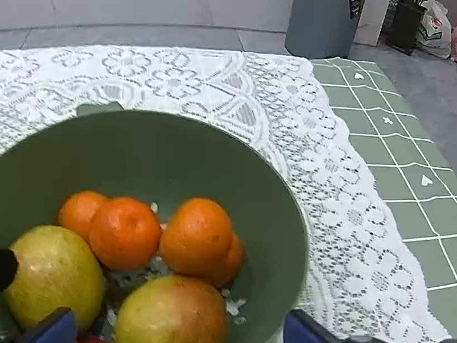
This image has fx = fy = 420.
Please work out how wide the orange at pixel (123, 239) is. -> 1.6 inches.
From where this photo was taken, how far away is the orange at pixel (123, 239)? -> 9.4 inches.
Compare the depth of the green bowl and the yellow fruit at pixel (170, 323); which is closer to the camera? -> The yellow fruit.
